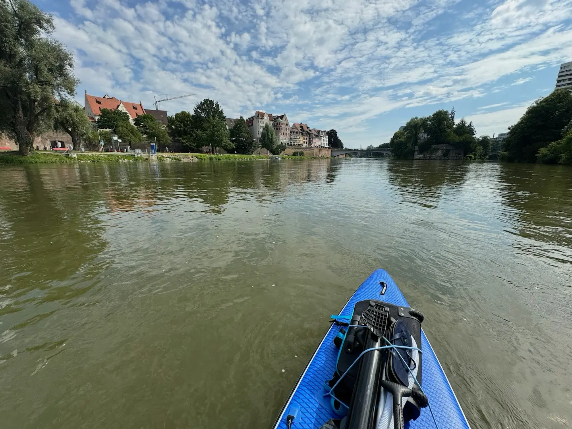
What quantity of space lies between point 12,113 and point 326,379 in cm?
4819

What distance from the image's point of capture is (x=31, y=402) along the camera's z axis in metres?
2.48

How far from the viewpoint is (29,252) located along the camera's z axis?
5.93 meters

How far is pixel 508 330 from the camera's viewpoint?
12.2 ft

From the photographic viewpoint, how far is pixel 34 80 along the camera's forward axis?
96.9 ft

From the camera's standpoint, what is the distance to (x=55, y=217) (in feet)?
28.9

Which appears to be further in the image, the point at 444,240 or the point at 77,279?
the point at 444,240

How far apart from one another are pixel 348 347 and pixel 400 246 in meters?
5.17

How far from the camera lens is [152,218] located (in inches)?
350

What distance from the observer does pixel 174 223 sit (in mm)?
8453

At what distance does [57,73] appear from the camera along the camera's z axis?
31.8 meters

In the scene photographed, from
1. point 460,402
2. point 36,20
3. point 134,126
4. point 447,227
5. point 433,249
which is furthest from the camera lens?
point 134,126

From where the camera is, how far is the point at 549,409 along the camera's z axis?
8.34 ft

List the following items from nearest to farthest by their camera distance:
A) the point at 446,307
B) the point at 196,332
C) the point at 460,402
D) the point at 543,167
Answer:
1. the point at 460,402
2. the point at 196,332
3. the point at 446,307
4. the point at 543,167

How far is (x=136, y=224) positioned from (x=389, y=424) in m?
8.89

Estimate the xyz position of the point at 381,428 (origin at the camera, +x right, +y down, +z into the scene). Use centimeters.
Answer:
(66, 148, 162)

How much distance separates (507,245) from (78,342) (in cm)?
1008

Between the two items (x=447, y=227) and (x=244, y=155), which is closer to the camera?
(x=447, y=227)

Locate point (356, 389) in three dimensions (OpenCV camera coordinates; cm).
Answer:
(57, 141, 189)

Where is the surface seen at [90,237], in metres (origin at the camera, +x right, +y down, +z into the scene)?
(-5.79, 0.69, 6.97)

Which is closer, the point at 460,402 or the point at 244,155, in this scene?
the point at 460,402

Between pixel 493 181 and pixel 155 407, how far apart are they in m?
28.8

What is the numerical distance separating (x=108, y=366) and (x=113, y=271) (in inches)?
110
